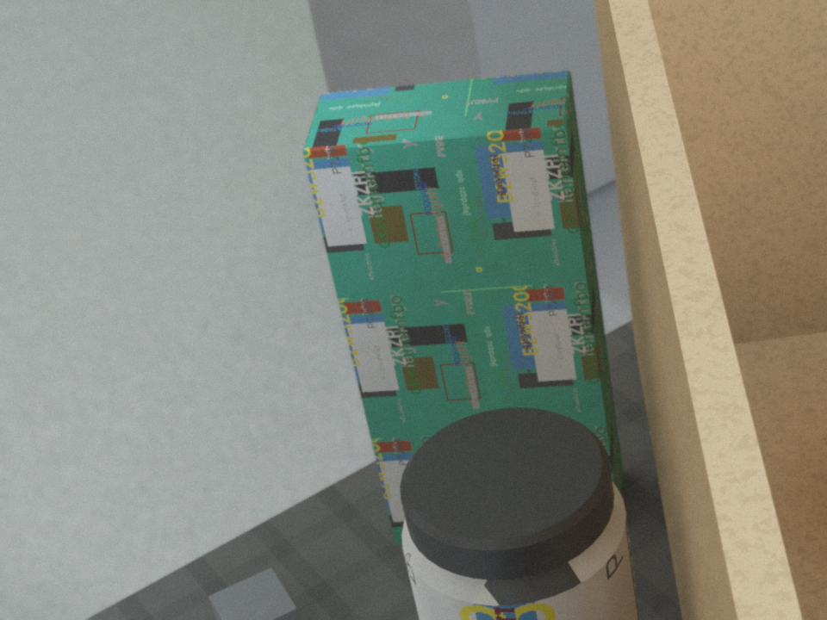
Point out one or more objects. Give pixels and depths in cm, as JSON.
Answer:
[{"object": "box", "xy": [462, 258], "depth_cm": 56.7}]

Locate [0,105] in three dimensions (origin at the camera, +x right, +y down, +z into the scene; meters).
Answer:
(-0.685, -0.339, 2.892)

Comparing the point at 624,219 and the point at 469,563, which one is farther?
the point at 624,219

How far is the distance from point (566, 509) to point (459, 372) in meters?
0.137

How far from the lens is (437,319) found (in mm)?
583

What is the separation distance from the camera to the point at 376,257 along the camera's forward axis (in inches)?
22.48

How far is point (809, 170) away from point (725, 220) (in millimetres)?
37

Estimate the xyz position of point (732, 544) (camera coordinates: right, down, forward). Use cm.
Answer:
(5.7, 4.2, 30.9)

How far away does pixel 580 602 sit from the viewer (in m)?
0.473

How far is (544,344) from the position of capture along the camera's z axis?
584mm

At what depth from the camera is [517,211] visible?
1.818 feet

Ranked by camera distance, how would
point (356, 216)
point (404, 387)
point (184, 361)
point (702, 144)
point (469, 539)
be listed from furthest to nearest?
point (184, 361) → point (702, 144) → point (404, 387) → point (356, 216) → point (469, 539)

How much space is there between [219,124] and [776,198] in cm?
210.4

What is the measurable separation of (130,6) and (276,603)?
2.651 metres

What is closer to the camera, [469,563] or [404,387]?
[469,563]

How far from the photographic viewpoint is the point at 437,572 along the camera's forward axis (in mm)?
478

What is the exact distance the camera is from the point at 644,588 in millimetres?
609

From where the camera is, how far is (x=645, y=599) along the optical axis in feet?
1.984
